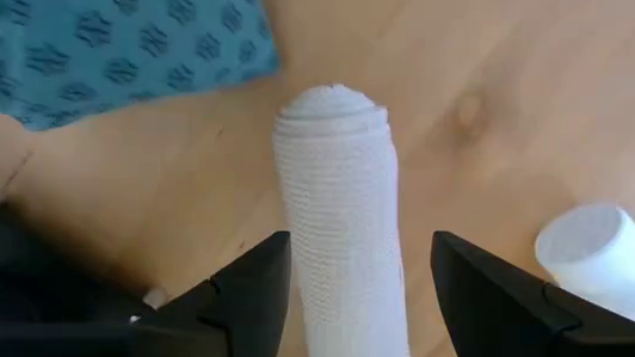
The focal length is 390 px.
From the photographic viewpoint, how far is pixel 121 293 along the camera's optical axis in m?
0.212

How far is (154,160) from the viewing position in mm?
205

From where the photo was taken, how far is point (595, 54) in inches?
7.45

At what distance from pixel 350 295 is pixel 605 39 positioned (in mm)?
174

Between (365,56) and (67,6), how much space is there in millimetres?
124

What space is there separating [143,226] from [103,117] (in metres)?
0.063

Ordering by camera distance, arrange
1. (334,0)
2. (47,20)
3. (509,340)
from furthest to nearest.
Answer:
(334,0)
(47,20)
(509,340)

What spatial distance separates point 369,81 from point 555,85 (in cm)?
9.4

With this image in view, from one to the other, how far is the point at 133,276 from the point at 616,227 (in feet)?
0.863

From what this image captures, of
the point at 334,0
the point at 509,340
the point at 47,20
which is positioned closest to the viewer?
the point at 509,340

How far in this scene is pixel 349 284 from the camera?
16.7 cm

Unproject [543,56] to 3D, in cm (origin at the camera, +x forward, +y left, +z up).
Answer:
(18.9, -11.1, 6.0)

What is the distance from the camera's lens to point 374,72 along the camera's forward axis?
192 mm

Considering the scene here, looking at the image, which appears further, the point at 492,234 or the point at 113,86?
the point at 492,234

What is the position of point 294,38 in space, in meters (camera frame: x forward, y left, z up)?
(0.187, 0.011, 0.067)

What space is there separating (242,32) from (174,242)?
0.125m

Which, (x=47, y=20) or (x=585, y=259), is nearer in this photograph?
(x=47, y=20)

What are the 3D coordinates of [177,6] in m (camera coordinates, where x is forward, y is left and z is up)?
(0.137, 0.050, 0.062)

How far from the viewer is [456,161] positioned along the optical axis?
0.205m

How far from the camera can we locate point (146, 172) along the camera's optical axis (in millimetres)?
207

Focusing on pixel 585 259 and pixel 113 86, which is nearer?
pixel 113 86

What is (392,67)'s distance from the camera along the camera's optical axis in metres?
0.191

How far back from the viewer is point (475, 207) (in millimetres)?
213
